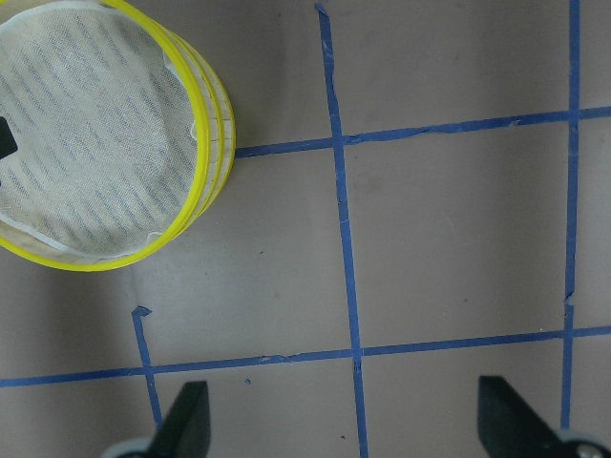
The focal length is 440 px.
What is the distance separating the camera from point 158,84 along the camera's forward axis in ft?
1.187

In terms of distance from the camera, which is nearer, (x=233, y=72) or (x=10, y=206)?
(x=10, y=206)

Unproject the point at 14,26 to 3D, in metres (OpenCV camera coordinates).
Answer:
(-0.224, -0.155, 0.336)

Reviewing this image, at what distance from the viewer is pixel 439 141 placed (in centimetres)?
45.1

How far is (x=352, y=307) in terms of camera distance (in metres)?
0.495

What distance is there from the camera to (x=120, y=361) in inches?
20.50

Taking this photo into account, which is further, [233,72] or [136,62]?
[233,72]

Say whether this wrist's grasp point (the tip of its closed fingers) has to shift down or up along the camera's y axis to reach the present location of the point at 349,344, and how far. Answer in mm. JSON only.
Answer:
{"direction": "down", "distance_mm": 74}

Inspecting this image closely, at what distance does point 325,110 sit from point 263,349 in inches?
10.82

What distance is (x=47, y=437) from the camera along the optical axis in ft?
1.802

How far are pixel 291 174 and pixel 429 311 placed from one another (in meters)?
0.215

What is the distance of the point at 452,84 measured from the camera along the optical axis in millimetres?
437

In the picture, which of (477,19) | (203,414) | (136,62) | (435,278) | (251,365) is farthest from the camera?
(251,365)

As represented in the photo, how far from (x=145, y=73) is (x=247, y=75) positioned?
0.368ft

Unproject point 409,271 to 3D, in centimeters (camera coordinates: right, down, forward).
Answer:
(11.0, 4.6, 48.3)

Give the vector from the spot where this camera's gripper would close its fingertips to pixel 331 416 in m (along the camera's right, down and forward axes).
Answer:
(0.017, 0.165, 0.368)

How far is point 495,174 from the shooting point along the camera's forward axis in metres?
0.456

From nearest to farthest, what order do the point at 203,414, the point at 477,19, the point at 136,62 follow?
the point at 203,414 → the point at 136,62 → the point at 477,19

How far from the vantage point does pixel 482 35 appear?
16.79 inches

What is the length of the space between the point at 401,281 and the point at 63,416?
17.34 inches

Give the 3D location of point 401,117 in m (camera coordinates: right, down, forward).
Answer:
(0.094, -0.112, 0.446)

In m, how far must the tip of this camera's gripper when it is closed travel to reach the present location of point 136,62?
0.313

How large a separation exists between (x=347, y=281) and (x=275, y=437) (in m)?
0.218

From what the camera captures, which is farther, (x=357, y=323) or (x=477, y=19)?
(x=357, y=323)

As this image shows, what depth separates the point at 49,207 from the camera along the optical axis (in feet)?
1.258

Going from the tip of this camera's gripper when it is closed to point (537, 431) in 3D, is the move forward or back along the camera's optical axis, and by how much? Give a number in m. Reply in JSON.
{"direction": "back", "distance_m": 0.050}

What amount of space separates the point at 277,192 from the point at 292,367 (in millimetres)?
206
